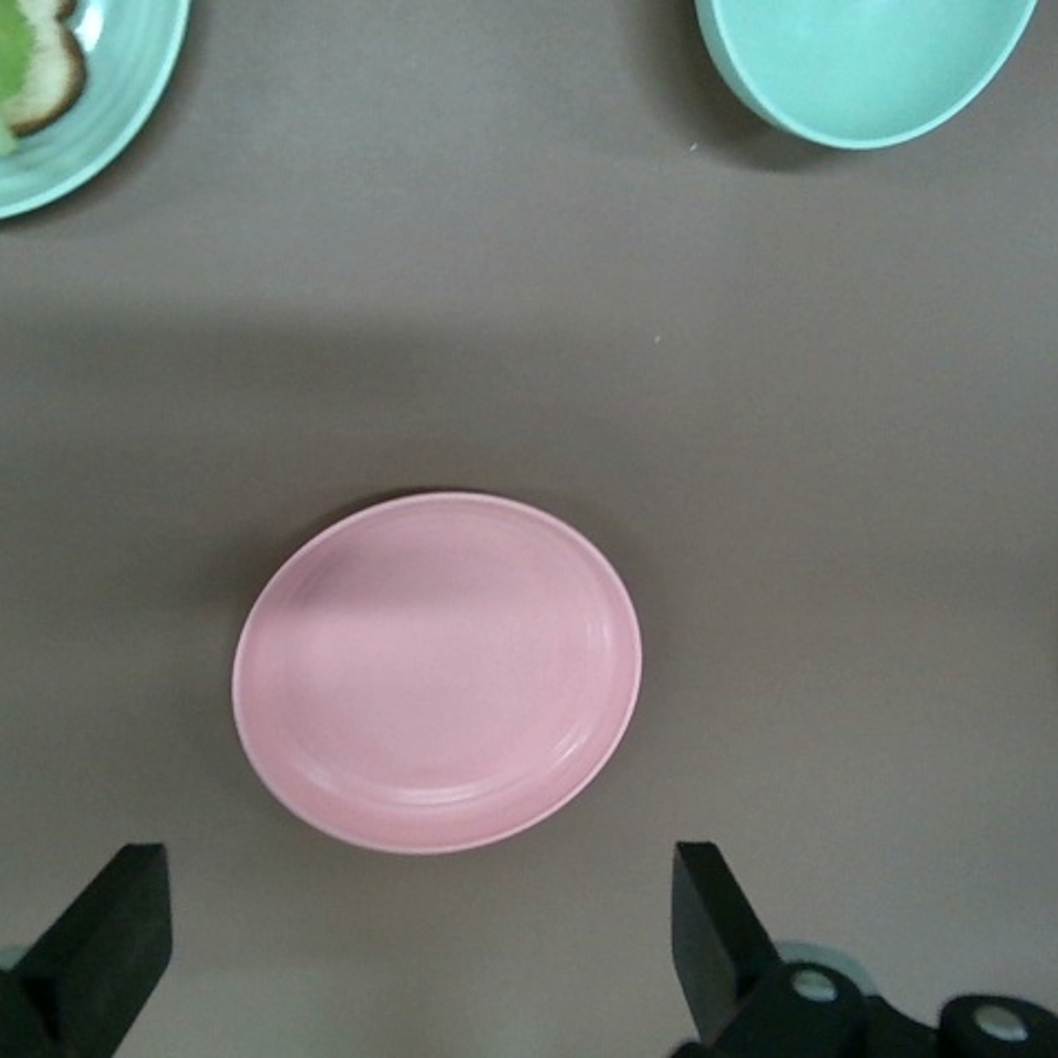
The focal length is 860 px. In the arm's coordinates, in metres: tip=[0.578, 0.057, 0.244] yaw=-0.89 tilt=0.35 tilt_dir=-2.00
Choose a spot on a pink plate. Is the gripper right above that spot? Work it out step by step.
Pink plate: at (437, 662)
Going straight down, the gripper lands at: (363, 466)
Gap right in the image: about 0.030 m
Gap up in the image: about -0.105 m
Image right, in the arm's axes = (cos(yaw), sin(yaw)) = (cos(-0.89), sin(-0.89)) = (0.629, -0.777)
Image up, in the arm's axes = (-sin(yaw), cos(yaw)) = (0.777, 0.629)
Move = gap right * image right + gap up * image up = 0.030 * (0.629, -0.777) + (-0.105) * (0.777, 0.629) = (-0.063, -0.089) m
Goal = tip + move = (0.578, 0.057) + (-0.063, -0.089) = (0.515, -0.032) m
Length of the move = sqrt((-0.063)^2 + (-0.089)^2) = 0.109 m
Lined up (within 0.02 m)? 0.109 >= 0.02, so no
